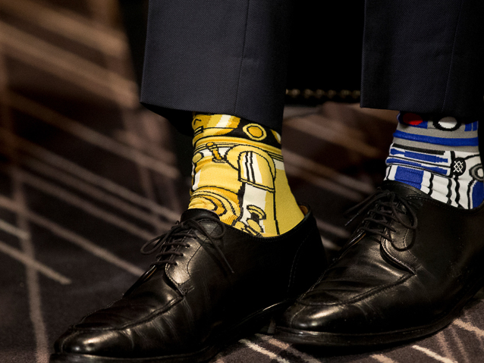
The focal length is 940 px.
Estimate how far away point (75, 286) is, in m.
1.043
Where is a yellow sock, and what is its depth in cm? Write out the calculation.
Position in the image: (241, 176)
Edges: (199, 114), (281, 232)
Size in pixels = √((281 - 199)² + (232 - 114)²) = 144 px
Actual size ≈ 13.7 cm
Depth = focal length · actual size / size in pixels = 940 · 13.7 / 144 = 89.4 cm
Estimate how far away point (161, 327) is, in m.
0.795
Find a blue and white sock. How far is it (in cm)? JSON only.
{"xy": [438, 159], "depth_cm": 92.3}
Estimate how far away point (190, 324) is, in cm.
81.0
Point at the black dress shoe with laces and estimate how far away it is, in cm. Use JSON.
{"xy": [196, 295], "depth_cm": 82.0}
